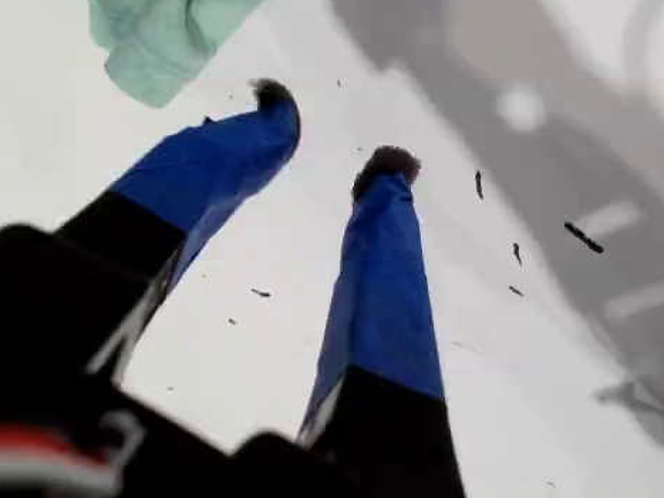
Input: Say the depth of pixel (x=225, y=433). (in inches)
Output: 16.2
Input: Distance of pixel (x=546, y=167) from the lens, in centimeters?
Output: 22.8
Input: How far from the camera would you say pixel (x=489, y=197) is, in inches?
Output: 9.6
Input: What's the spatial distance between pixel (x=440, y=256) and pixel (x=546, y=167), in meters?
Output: 0.058
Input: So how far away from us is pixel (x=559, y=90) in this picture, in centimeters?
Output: 21.3
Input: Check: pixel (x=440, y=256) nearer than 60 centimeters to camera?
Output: yes
